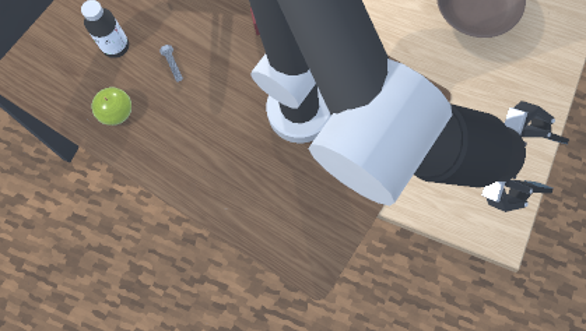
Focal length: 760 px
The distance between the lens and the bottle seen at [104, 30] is 1224 millimetres.
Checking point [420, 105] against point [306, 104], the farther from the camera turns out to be point [306, 104].
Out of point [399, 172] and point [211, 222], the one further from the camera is point [211, 222].
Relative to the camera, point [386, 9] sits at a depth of 1310 millimetres.
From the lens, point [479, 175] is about 676 millimetres away.
